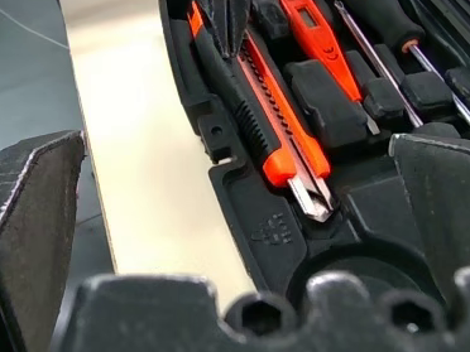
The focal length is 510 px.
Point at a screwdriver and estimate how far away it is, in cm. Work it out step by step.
Pixel: (315, 34)
Edges: (301, 45), (330, 28)
Size in pixels = sqrt((330 - 301)**2 + (45 - 28)**2) = 34 px
True size ~ 1.8 cm
Depth = focal length * true size / size in pixels = 510 * 1.8 / 34 = 27.0 cm
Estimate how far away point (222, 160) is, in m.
0.22
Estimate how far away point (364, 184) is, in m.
0.20
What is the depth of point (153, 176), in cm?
23.4
